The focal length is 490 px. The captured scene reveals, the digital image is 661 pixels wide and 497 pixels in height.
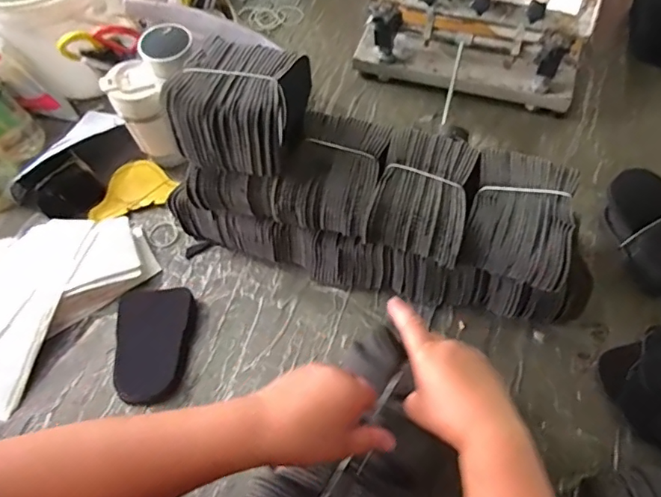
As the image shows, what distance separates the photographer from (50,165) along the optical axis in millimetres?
731

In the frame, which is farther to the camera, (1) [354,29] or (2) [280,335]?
(1) [354,29]

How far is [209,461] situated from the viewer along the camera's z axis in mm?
390

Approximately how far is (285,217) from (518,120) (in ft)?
1.485

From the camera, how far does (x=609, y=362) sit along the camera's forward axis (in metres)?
0.600

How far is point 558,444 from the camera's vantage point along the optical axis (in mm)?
569

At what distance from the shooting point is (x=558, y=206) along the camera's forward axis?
0.518 meters

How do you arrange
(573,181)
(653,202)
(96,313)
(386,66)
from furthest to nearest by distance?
(386,66) → (96,313) → (653,202) → (573,181)

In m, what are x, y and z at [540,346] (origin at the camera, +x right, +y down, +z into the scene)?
(0.275, 0.128, 0.628)

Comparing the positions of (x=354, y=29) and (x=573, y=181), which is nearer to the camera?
(x=573, y=181)

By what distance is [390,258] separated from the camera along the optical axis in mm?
614

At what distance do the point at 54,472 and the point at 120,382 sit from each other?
0.953ft

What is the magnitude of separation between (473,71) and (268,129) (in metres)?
0.449

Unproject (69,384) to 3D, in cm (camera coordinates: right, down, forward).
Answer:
(-32.6, 17.0, 65.6)

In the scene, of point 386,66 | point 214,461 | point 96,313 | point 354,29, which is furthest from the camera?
point 354,29

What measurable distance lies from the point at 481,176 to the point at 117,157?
55.3cm

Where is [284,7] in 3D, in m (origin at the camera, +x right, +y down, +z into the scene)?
(-0.086, -0.464, 0.957)

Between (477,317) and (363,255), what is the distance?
0.587ft

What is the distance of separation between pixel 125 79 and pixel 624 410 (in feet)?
2.513

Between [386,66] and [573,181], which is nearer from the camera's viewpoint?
[573,181]

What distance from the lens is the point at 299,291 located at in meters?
0.694

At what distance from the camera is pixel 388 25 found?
745mm

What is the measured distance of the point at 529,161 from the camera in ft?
1.828
